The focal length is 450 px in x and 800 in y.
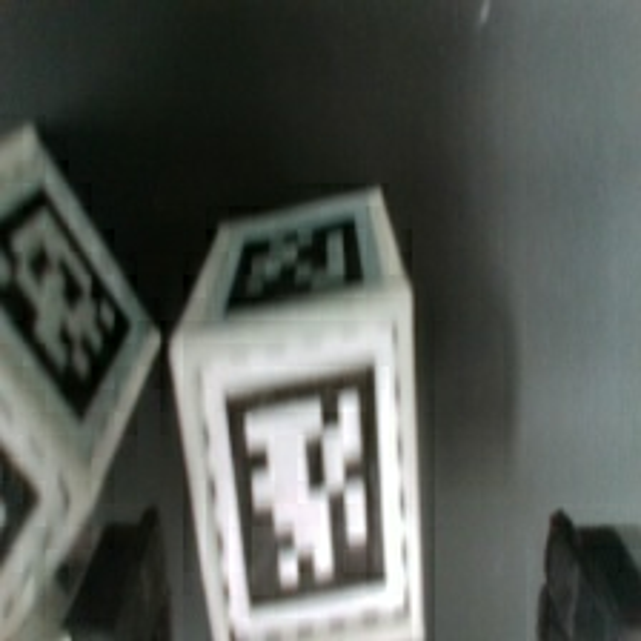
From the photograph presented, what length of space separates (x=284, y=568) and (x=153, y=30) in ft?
0.182

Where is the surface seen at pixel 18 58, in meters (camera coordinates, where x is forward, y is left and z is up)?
(0.079, 0.053, 0.025)

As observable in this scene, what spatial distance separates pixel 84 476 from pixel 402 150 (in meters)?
0.060

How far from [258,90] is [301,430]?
0.038 metres

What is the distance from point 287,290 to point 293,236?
0.015 meters

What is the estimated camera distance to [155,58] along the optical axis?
79 millimetres

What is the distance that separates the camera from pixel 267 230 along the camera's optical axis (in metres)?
0.081

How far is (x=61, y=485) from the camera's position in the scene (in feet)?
0.202

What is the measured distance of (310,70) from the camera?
0.263 feet

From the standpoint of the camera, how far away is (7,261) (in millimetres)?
66

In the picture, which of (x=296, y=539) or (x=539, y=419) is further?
(x=539, y=419)

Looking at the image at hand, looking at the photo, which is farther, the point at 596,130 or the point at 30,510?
the point at 596,130

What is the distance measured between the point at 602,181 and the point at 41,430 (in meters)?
0.096

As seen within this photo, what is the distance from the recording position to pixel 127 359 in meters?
0.079

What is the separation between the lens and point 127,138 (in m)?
0.082

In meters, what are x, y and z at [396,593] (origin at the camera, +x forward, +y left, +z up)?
(0.066, -0.010, -0.023)

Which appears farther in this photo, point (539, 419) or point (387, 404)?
point (539, 419)

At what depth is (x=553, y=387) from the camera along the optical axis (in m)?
0.094

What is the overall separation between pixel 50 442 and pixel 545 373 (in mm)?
88

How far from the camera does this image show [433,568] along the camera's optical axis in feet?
0.336

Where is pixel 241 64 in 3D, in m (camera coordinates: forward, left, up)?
(0.080, 0.015, 0.025)
